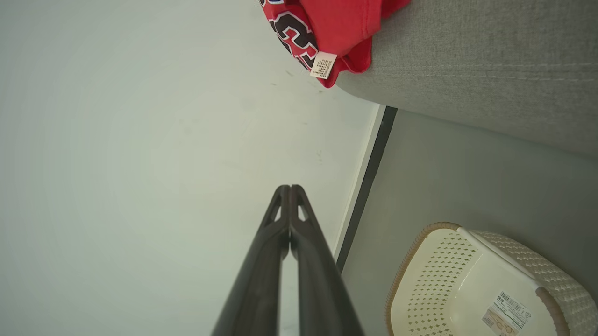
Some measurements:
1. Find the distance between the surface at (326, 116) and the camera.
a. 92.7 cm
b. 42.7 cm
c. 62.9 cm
c.
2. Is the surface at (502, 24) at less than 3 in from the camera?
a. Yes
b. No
b.
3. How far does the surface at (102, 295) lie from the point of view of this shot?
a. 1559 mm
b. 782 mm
b.
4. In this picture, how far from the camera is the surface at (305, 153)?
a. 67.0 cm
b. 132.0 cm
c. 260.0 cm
a.
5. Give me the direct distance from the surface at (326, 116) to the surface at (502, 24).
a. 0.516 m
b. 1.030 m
a.
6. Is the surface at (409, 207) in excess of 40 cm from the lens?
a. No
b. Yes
b.
